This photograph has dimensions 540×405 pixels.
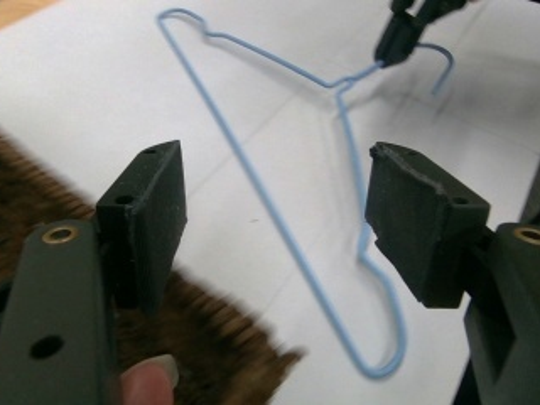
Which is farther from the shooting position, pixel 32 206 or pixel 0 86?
pixel 0 86

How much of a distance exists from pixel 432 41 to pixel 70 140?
0.370 m

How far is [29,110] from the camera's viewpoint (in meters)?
0.300

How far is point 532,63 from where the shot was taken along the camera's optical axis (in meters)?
0.380

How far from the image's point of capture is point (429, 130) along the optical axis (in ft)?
1.039

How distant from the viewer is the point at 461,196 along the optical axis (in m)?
0.081

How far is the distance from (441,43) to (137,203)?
1.361ft

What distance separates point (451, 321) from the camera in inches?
8.80

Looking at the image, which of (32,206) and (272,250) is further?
(272,250)

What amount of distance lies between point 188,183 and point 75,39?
22.4cm

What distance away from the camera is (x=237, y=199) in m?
0.263

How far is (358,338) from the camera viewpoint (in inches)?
8.41

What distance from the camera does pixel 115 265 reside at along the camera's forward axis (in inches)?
3.13

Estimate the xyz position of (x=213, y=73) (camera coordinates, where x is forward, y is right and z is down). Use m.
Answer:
(0.343, -0.054, -0.122)

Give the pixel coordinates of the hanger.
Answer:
(280, 223)

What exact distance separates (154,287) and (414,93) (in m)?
0.327

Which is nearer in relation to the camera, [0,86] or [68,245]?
[68,245]

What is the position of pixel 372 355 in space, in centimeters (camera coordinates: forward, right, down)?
(20.9, 5.7, 8.6)
